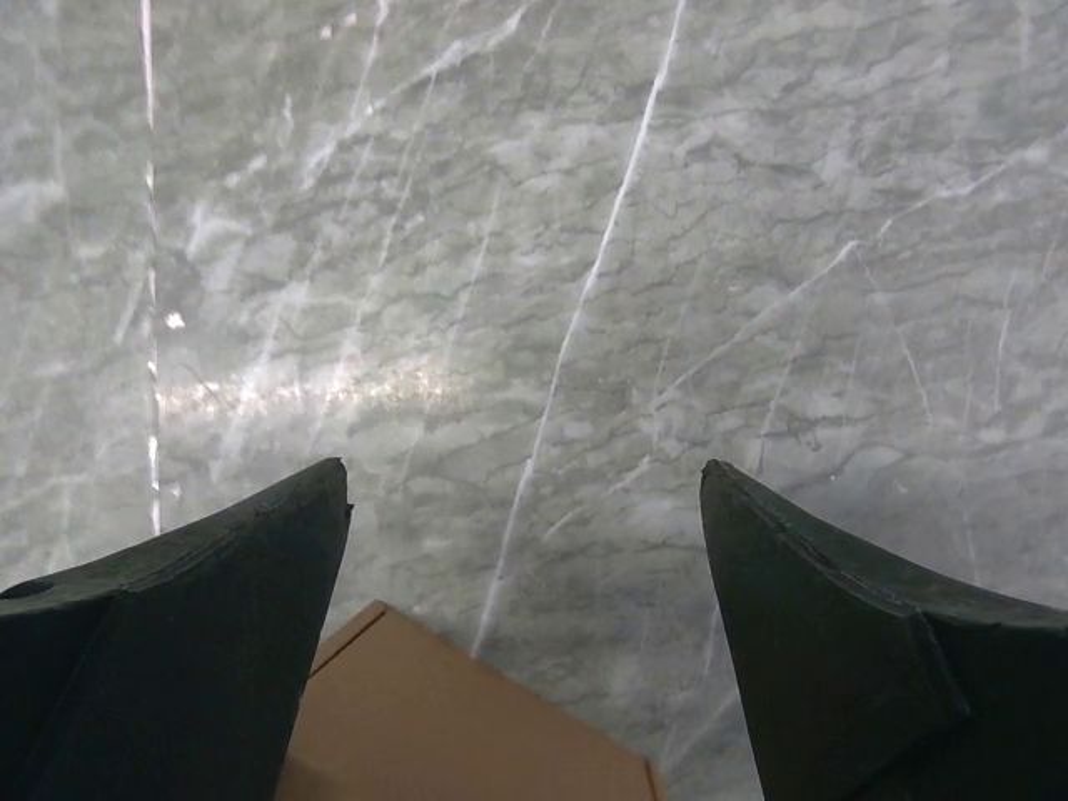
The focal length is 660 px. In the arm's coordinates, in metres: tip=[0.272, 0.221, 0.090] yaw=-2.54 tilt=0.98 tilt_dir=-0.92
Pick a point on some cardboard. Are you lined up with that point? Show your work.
Cardboard: pixel (406, 718)
Spot straight below the gripper: (548, 473)
Error right in the image ~ -0.035 m
Error up in the image ~ -0.065 m
Image right, in the arm's axes = (cos(yaw), sin(yaw)) = (cos(-2.54), sin(-2.54)) = (-0.824, -0.566)
Image up, in the arm's axes = (-sin(yaw), cos(yaw)) = (0.566, -0.824)
Move = error right * image right + error up * image up = -0.035 * (-0.824, -0.566) + (-0.065) * (0.566, -0.824) = (-0.008, 0.073) m
New position = tip + move = (0.272, 0.221) + (-0.008, 0.073) = (0.264, 0.294) m
Length of the move = sqrt((-0.008)**2 + 0.073**2) = 0.073 m
Lined up (within 0.02 m)? 0.073 >= 0.02, so no
